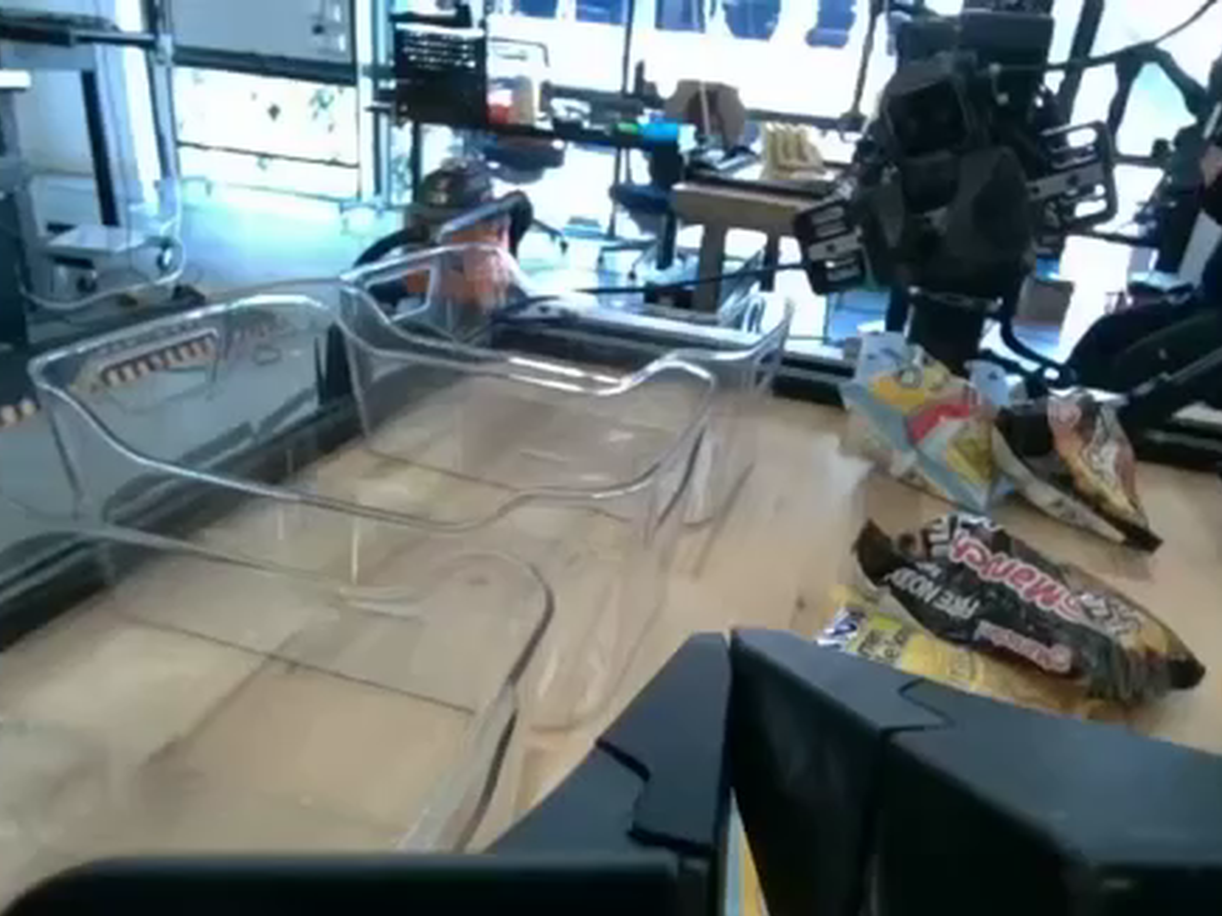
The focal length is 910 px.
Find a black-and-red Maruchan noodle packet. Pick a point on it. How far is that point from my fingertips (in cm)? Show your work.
Where the fingertips would meet: at (723, 674), depth ≈ 11.0 cm
Black-and-red Maruchan noodle packet: at (998, 599), depth ≈ 39.6 cm
Forward = object depth - fingertip depth = 39.6 - 11.0 = 28.6 cm
Right of the fingertips ≈ 14.7 cm
Down from the fingertips ≈ 1.8 cm
Distance = √(forward² + right² + down²) = √(28.6² + 14.7² + 1.8²) = 32.2 cm
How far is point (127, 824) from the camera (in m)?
0.29
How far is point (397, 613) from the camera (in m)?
0.41
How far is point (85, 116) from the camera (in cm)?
357.9
